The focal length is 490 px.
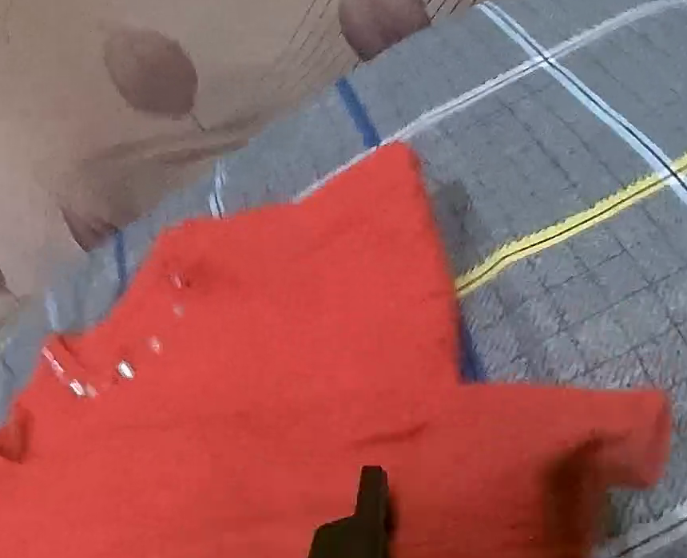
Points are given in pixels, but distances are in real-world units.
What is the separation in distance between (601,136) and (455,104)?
8.3cm

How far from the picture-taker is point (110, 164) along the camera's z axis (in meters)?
0.336

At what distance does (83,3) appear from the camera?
0.235 m

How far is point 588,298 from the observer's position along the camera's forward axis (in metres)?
0.146

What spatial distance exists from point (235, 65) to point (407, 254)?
209 mm

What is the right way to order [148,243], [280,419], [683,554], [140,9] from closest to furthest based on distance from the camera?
1. [683,554]
2. [280,419]
3. [140,9]
4. [148,243]

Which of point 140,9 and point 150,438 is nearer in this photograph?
point 150,438

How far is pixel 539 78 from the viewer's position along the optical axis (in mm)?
221

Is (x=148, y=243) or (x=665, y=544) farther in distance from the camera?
(x=148, y=243)

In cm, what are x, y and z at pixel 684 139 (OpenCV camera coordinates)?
(13.3, -6.3, 15.8)

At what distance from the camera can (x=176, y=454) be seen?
0.635ft

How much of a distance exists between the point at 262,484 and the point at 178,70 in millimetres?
259

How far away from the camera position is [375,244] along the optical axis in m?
0.178

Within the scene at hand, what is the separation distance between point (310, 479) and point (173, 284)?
0.153 meters

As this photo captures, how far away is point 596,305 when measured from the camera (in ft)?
0.469

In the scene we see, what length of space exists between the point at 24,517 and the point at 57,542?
0.055 meters

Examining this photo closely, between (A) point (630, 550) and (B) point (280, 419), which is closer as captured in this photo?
(A) point (630, 550)

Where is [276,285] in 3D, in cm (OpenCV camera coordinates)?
(-2.7, 0.2, 20.1)

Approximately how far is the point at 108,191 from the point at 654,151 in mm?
362

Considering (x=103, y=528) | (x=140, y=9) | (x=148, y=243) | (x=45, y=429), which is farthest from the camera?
(x=148, y=243)

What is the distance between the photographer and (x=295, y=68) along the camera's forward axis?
312mm

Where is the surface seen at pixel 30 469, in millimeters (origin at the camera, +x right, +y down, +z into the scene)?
(-218, 118, 267)

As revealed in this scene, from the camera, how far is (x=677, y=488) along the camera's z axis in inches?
3.85
